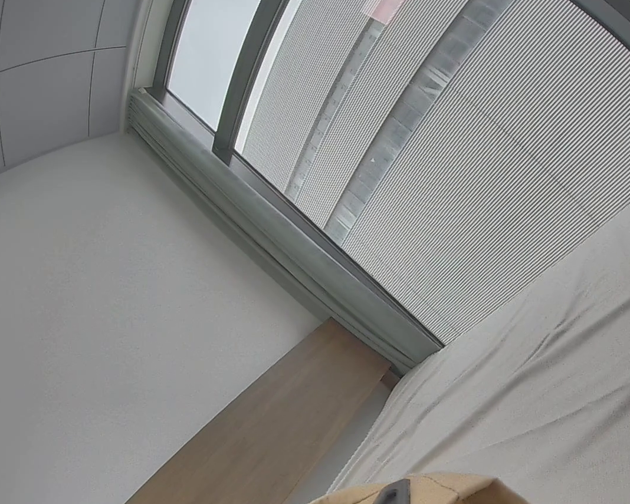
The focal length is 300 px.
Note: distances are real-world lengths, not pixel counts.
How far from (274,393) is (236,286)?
1.955 ft

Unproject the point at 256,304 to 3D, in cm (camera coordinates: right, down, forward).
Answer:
(-29.0, 24.6, 151.5)

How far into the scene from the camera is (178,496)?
78.6cm

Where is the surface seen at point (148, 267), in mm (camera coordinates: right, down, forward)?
(-798, 46, 1456)

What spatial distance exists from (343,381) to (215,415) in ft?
1.78

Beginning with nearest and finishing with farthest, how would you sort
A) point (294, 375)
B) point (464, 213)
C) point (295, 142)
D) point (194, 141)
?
point (464, 213) → point (294, 375) → point (295, 142) → point (194, 141)

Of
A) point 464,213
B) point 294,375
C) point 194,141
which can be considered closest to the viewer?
point 464,213

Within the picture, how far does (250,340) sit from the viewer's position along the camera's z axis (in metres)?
1.36

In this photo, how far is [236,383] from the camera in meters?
1.19

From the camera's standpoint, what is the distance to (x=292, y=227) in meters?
1.46

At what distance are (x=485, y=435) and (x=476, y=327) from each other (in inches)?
25.74

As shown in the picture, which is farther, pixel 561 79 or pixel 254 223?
pixel 254 223

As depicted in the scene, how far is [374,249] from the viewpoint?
1370 millimetres

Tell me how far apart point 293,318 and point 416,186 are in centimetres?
85.3

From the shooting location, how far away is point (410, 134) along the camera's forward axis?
43.64 inches

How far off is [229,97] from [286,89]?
36.4cm

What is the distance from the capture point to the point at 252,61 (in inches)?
58.39

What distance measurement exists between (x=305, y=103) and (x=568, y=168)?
3.624 ft

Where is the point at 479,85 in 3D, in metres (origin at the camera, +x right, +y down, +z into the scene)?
(0.501, -0.589, 0.891)

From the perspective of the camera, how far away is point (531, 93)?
30.98 inches

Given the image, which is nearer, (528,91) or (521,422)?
(521,422)

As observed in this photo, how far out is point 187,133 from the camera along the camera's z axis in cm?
172.7
